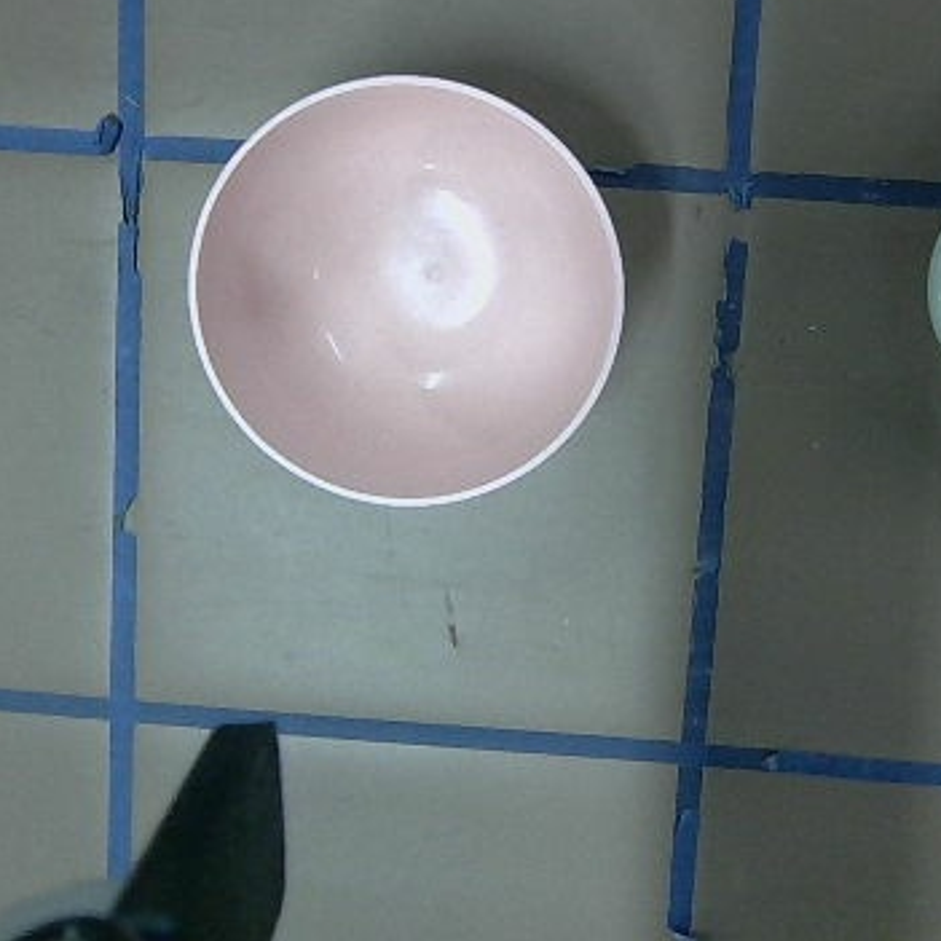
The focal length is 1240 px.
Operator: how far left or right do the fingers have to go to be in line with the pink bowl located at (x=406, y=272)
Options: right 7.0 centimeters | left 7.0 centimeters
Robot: left 7.0 centimeters
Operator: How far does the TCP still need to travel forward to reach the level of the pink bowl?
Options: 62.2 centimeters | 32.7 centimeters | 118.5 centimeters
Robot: 32.7 centimeters
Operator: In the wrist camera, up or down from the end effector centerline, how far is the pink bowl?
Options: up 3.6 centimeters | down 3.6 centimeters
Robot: up 3.6 centimeters
